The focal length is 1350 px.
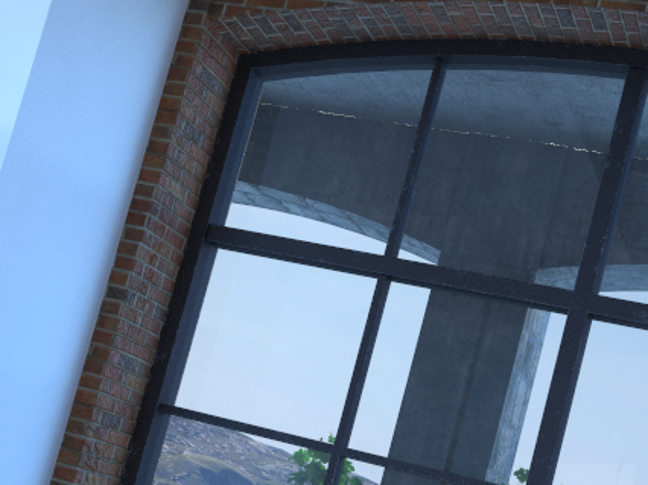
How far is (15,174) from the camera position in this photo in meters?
5.03

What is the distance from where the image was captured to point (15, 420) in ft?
17.3

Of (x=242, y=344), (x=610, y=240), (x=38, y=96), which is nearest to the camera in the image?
(x=38, y=96)

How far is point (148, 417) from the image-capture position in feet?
19.5

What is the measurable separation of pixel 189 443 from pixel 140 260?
2.80 ft

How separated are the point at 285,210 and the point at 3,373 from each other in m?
1.58

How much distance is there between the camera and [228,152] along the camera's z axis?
6.21 meters

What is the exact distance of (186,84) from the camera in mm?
5900

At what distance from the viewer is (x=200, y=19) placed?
235 inches

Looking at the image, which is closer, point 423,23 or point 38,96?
point 38,96

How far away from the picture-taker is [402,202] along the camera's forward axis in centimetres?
590

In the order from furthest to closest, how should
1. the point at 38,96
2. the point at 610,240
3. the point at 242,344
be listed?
the point at 242,344, the point at 610,240, the point at 38,96

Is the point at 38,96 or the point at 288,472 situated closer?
the point at 38,96

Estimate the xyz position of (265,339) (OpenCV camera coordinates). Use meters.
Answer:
(-0.26, 0.43, 5.97)

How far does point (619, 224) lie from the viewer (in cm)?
561

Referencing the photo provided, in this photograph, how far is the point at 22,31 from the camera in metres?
4.93

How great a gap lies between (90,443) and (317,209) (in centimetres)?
145

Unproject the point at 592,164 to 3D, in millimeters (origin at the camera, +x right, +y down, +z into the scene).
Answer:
(1126, -321, 5721)

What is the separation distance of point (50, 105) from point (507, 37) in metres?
1.99

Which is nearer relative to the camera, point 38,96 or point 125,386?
point 38,96

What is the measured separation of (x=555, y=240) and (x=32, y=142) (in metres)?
2.17

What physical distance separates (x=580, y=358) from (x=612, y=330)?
17cm

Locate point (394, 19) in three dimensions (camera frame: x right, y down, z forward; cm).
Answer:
(30, -95, 588)
